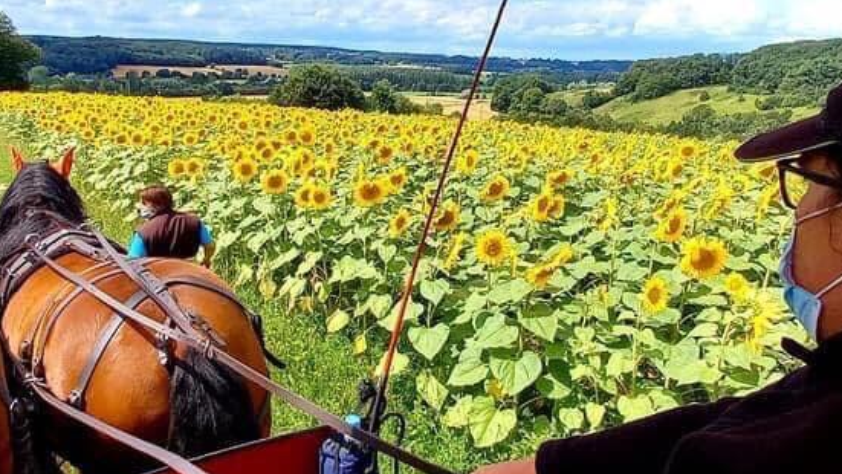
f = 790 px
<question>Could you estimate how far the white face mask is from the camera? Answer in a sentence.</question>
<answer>The depth is 649 mm.</answer>
